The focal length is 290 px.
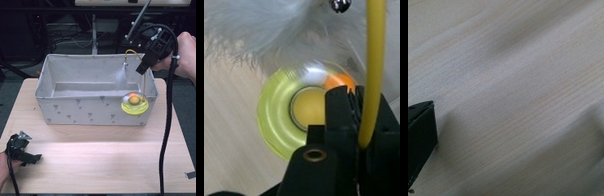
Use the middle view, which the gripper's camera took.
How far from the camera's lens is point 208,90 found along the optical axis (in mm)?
465

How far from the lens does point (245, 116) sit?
470 millimetres

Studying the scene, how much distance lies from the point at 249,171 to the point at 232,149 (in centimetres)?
4.5

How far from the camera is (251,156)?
472 millimetres

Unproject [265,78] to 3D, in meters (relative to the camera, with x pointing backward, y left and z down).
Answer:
(-0.469, 0.058, -0.032)

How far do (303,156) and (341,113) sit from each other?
0.03m

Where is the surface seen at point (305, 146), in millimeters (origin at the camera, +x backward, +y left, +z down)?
(-80, -1, 13)

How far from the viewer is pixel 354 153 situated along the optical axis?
0.279ft

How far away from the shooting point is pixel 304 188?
0.06 metres

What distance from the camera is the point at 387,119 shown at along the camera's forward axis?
8.7 cm

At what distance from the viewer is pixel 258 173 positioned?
0.47m

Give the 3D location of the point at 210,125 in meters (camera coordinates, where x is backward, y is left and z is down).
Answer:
(-0.466, 0.144, 0.043)

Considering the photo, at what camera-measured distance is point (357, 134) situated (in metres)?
0.09

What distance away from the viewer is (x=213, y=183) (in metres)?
0.47
